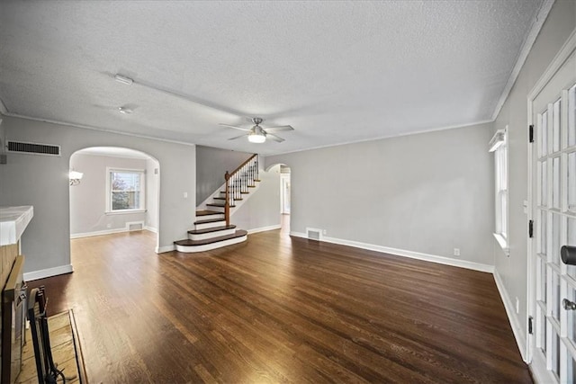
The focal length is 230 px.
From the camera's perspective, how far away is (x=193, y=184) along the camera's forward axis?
5742mm

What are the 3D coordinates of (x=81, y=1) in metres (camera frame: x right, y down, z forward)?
(-1.27, -1.17, 1.38)

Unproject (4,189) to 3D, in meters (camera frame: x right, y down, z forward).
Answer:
(-4.28, -0.04, 3.40)

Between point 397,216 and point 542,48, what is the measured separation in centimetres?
368

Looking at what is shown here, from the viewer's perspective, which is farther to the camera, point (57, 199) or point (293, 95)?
point (57, 199)

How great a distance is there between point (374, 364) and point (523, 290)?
1467 mm

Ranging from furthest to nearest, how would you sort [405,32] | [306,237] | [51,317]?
[306,237]
[51,317]
[405,32]

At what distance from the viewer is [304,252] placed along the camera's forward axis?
17.0 ft

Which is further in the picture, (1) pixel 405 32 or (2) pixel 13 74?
(2) pixel 13 74

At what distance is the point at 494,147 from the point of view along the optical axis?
3213mm

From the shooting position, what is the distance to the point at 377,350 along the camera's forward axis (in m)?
2.01

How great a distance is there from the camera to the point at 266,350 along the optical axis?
2.02 metres

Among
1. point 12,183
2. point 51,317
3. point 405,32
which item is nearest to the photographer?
point 405,32

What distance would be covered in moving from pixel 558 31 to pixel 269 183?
7140mm

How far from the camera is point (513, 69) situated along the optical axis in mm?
2178

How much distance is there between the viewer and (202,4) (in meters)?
1.41

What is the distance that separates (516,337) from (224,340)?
276 cm

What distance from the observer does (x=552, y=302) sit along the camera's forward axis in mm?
1479

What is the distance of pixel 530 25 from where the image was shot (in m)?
1.59

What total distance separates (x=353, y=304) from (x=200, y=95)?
3.23 m

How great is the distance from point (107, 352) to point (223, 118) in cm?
315

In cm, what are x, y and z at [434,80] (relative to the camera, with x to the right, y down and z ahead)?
(157, -120, 242)

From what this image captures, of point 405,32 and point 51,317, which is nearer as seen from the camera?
point 405,32
